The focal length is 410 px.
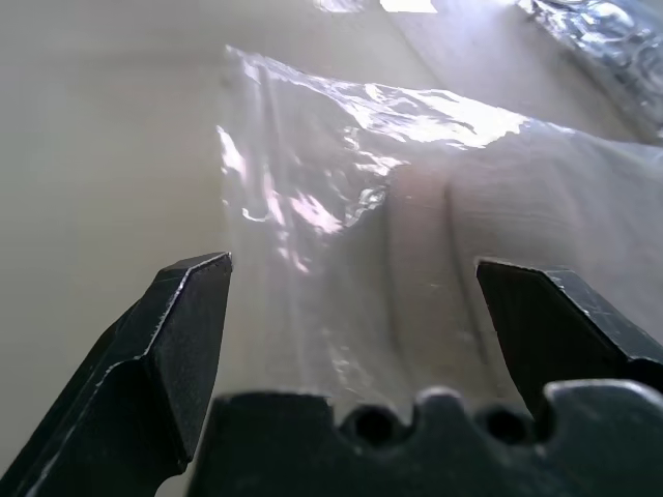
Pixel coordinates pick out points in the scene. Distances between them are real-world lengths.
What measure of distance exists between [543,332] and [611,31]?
42.5 cm

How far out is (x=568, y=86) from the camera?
362 millimetres

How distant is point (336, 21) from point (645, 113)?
27.2 centimetres

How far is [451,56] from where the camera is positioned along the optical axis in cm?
31.4

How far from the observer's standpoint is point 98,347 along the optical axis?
5.9cm

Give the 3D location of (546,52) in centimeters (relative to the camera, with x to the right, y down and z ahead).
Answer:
(20.6, -18.4, 38.2)

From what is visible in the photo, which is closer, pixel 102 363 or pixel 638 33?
pixel 102 363

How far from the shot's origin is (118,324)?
2.50 inches

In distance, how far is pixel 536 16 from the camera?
384 mm

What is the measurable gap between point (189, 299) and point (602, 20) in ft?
1.522

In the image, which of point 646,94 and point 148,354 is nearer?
point 148,354

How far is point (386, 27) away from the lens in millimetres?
303

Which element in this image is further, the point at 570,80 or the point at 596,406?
the point at 570,80

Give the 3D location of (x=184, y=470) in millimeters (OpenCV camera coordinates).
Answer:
(-24, 37, 68)

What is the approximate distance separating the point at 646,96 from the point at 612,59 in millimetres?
44

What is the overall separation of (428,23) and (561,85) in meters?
0.135

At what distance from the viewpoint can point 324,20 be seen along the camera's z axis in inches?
10.88

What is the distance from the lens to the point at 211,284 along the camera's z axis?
86 millimetres

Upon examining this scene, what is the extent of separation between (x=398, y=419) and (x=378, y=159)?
14.8 centimetres

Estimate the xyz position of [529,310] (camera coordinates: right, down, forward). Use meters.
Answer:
(0.038, 0.012, 0.077)

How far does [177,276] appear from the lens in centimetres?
7.3
